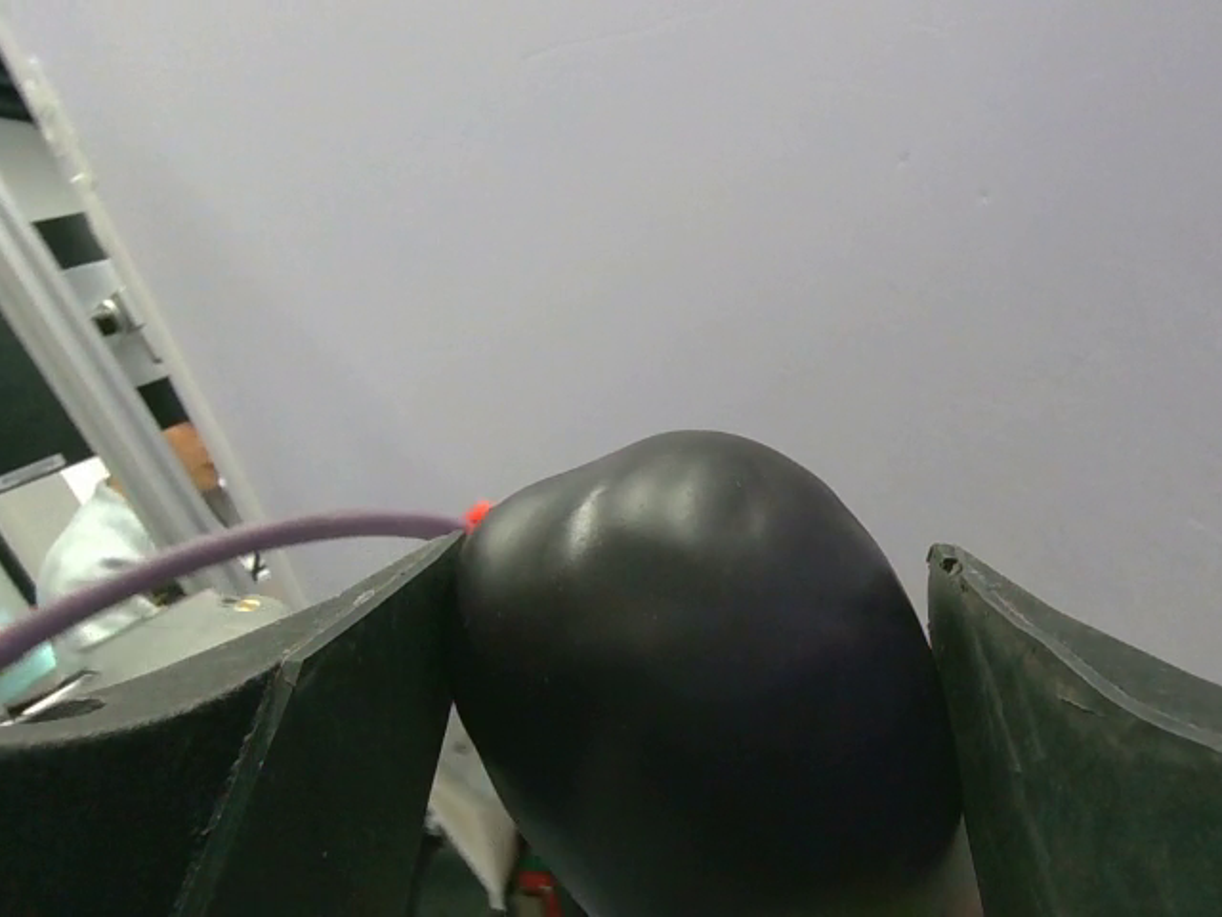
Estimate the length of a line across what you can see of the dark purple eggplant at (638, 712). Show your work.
Physical span: about 7.0 cm
Endpoints: (486, 763), (917, 620)
Span in pixels = sqrt((917 - 486)^2 + (763 - 620)^2) = 454 px
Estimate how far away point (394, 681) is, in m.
0.11
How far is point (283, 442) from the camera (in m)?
0.61
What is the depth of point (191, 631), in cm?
21.0
